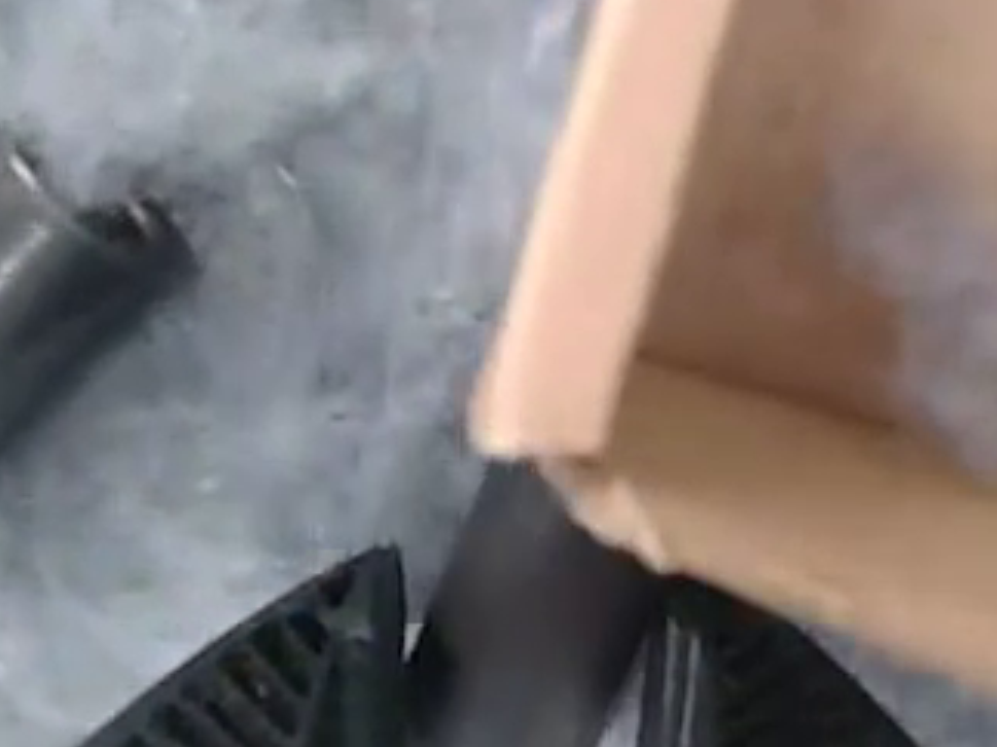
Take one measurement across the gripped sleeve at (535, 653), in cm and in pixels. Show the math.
Real span ≈ 1.9 cm
Endpoints: (428, 608), (620, 690)
Apparent span = √((620 − 428)² + (690 − 608)²) = 209 px
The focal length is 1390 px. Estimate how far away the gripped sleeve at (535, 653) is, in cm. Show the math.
Depth = focal length × real span ÷ apparent span = 1390 × 1.9 ÷ 209 = 12.6 cm
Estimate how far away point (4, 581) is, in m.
0.14
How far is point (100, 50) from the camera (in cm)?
13.2
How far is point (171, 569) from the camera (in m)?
0.14
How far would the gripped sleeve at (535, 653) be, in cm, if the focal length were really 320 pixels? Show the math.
Depth = focal length × real span ÷ apparent span = 320 × 1.9 ÷ 209 = 2.9 cm
